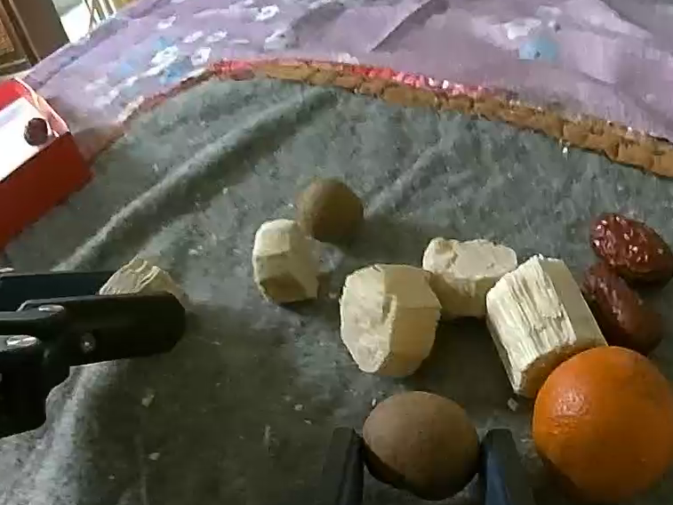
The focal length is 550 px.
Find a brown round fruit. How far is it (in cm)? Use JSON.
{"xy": [422, 444], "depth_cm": 11.2}
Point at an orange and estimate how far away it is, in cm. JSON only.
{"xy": [605, 412], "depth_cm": 10.8}
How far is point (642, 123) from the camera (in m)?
0.20
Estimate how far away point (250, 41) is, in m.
0.34
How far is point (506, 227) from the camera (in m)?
0.18
